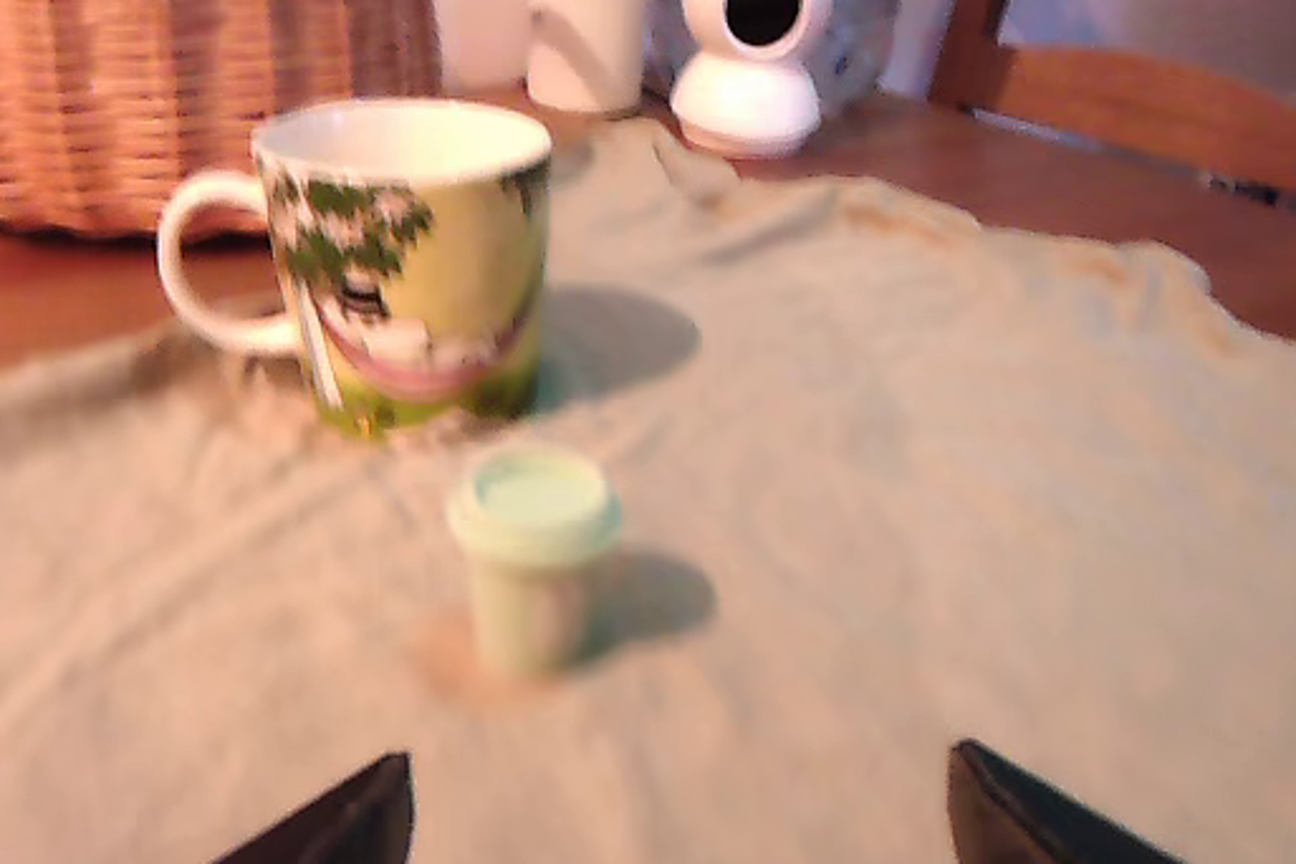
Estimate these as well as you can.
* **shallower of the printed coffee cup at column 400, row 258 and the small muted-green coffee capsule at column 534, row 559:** The small muted-green coffee capsule
